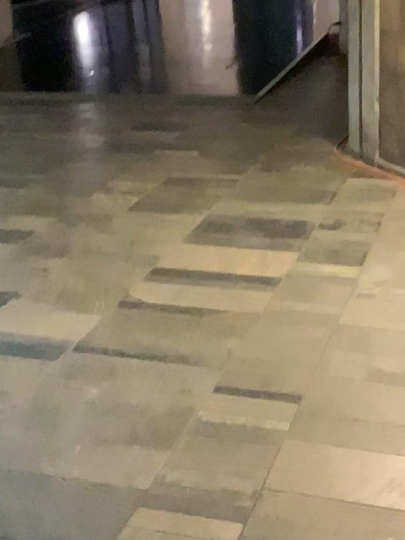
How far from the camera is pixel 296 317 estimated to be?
3652mm

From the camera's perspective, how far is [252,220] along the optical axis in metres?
4.57

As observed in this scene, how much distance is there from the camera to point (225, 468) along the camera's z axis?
9.08ft

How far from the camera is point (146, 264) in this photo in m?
4.21

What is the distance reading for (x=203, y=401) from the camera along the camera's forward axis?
3119 mm

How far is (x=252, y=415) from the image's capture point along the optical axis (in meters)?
3.03
